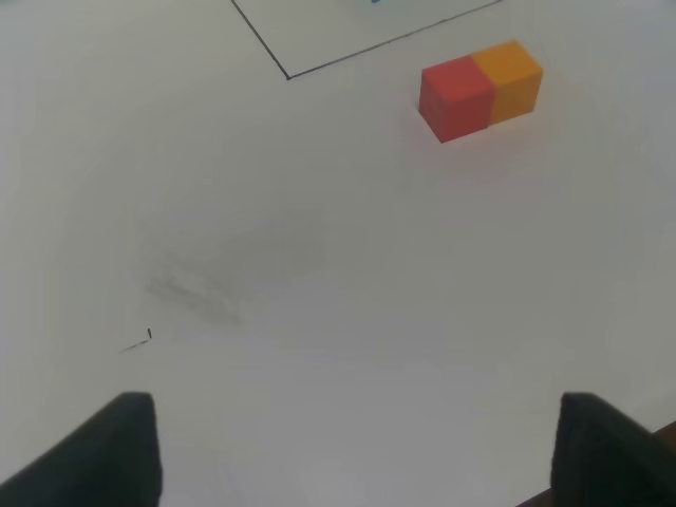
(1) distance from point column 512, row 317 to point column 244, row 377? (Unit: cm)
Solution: 15.0
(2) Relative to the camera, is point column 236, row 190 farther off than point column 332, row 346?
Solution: Yes
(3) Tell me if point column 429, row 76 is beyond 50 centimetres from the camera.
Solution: No
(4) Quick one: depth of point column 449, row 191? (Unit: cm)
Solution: 40.7
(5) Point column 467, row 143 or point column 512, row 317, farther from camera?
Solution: point column 467, row 143
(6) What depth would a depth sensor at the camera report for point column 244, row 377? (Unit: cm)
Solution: 34.5
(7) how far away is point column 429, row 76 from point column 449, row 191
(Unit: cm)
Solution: 8.1
